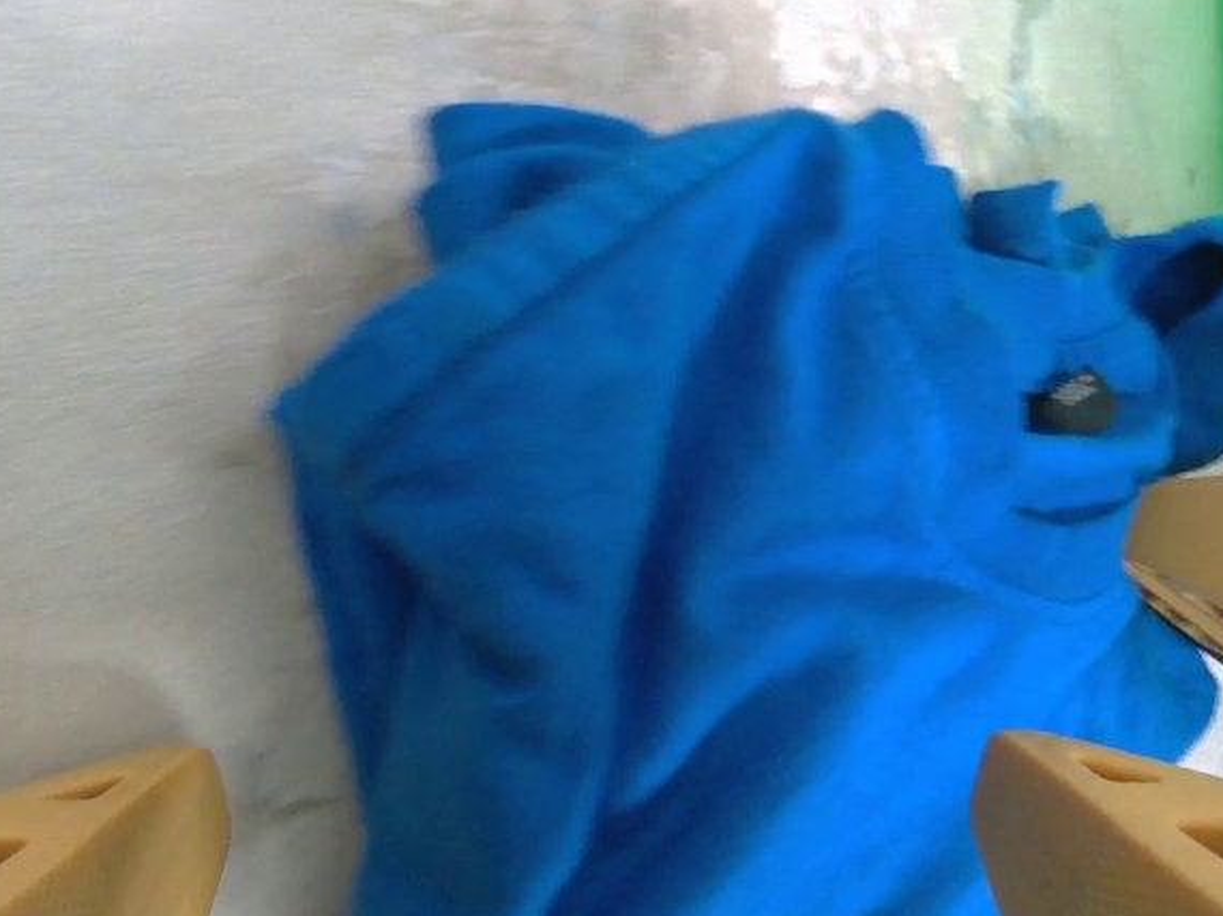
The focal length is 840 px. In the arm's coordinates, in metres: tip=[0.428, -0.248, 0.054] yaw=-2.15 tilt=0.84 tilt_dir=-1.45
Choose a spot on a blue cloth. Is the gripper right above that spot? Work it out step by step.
Blue cloth: pixel (700, 548)
Where the gripper would land: (583, 771)
Gap right in the picture ≈ 0.017 m
Gap up in the picture ≈ 0.025 m
Picture right, in the arm's axes = (cos(yaw), sin(yaw)) = (cos(-2.15), sin(-2.15)) = (-0.547, -0.837)
Picture up, in the arm's axes = (-sin(yaw), cos(yaw)) = (0.837, -0.547)
Move = gap right × picture right + gap up × picture up = 0.017 × (-0.547, -0.837) + 0.025 × (0.837, -0.547) = (0.012, -0.028) m
Target = tip + move = (0.428, -0.248) + (0.012, -0.028) = (0.440, -0.276) m
Distance to move = √(0.012² + (-0.028)²) = 0.030 m
Lined up (within 0.02 m)? 0.030 ≥ 0.02, so no
